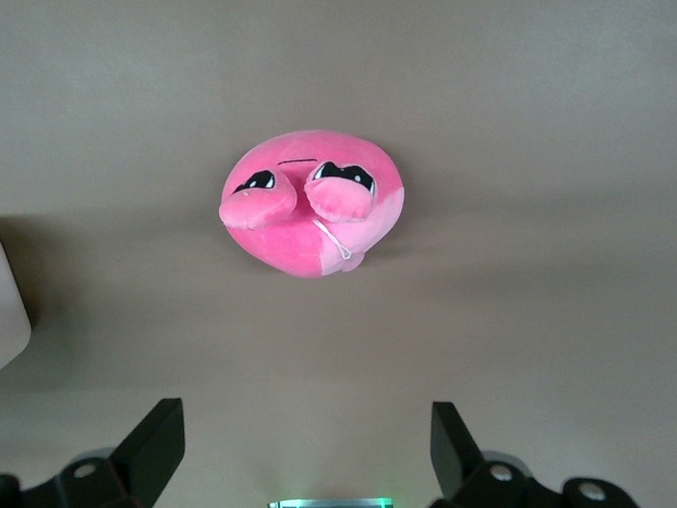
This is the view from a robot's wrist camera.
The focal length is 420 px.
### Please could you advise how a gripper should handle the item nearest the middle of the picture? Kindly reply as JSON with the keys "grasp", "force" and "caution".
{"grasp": "close the fingers around opposite sides of its round body", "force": "gentle to moderate, as it looks soft and squashable", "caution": "avoid snagging or pulling the small cord loop"}

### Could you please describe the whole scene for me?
A round pink plush toy with an embroidered face and a small white cord loop lies on a plain grey surface. The two black gripper fingers show at the bottom corners, with part of a shiny, teal-tinted object at the bottom edge between them. Part of a smooth white object with a rounded corner is visible at the left edge.

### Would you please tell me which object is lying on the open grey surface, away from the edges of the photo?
A pink plush toy is lying on the grey surface.

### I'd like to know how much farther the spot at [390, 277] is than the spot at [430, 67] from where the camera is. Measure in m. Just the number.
0.075

